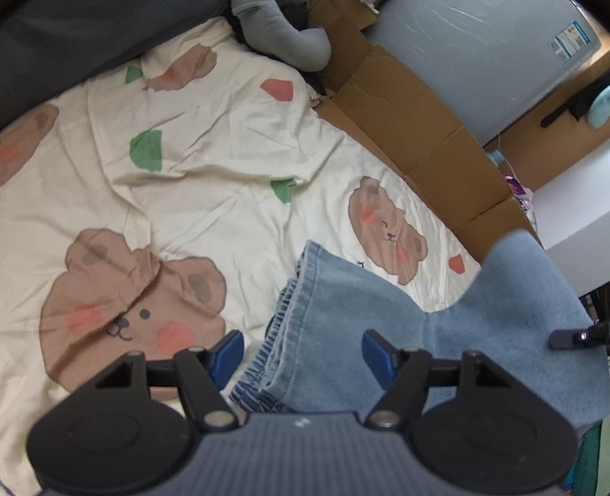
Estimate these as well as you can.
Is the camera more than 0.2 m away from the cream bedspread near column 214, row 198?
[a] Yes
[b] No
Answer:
a
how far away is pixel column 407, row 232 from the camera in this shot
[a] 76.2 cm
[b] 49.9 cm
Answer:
b
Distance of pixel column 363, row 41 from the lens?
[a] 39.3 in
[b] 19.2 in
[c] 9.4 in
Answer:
b
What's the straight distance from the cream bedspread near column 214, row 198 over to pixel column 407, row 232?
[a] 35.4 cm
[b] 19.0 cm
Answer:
a
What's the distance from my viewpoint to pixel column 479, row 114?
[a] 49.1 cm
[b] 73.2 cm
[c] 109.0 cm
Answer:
a
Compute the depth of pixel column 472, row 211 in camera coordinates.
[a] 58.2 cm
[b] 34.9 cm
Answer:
a
